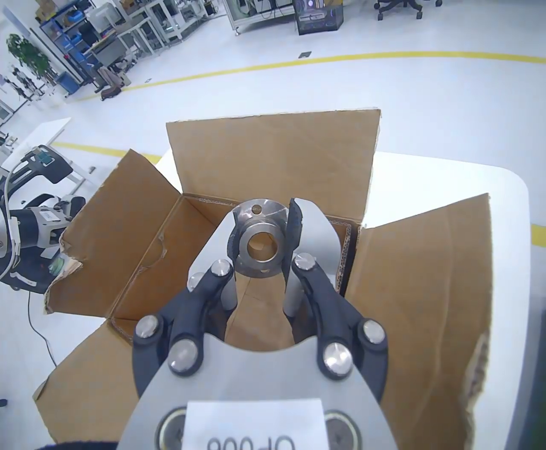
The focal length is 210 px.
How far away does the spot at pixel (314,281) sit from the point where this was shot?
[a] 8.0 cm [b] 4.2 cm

[a] 8.0 cm

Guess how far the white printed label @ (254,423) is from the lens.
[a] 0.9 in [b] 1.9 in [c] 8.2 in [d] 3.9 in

[b] 1.9 in

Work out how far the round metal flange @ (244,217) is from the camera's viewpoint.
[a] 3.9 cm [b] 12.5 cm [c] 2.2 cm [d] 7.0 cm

[b] 12.5 cm

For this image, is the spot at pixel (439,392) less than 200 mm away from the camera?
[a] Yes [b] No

[a] Yes

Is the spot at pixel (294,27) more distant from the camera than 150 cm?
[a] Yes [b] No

[a] Yes

